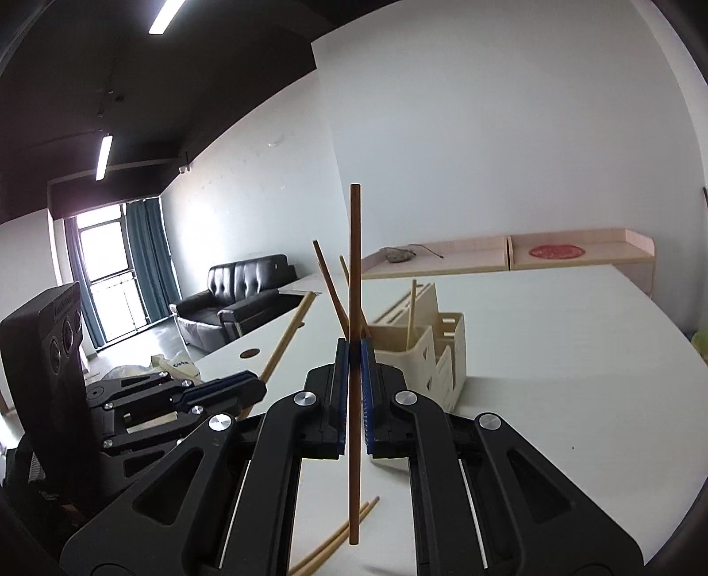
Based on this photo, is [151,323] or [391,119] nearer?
[391,119]

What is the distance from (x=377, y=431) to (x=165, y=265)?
5.223 meters

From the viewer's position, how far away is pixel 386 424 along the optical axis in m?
0.073

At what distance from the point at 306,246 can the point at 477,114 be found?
65.90 inches

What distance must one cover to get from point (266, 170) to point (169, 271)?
3.195 meters

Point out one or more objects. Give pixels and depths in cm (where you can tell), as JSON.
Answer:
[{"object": "table", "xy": [552, 377], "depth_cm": 31.1}, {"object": "holder", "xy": [442, 354]}, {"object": "dark brown chopstick", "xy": [355, 354]}]

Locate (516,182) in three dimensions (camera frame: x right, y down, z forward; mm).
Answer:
(858, -512, 1161)

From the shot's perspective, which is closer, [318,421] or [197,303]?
[318,421]

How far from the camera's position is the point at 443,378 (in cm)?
26.6

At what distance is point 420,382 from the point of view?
0.214 m

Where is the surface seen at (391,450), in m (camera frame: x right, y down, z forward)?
(0.012, 0.050, 0.068)

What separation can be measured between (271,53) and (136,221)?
148.93 inches

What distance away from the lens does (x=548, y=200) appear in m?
1.089

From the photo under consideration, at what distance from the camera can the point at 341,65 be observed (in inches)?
57.10

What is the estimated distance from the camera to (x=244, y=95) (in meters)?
2.180

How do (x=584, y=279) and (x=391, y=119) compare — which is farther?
(x=391, y=119)

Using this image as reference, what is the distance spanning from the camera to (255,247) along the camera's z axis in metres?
2.673

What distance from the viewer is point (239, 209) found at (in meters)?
2.671
